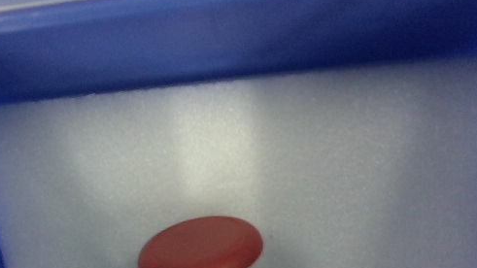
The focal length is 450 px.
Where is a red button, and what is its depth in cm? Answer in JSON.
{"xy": [200, 256], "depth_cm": 13.0}
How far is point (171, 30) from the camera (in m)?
0.117
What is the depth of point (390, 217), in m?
0.151
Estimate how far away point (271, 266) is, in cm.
16.0
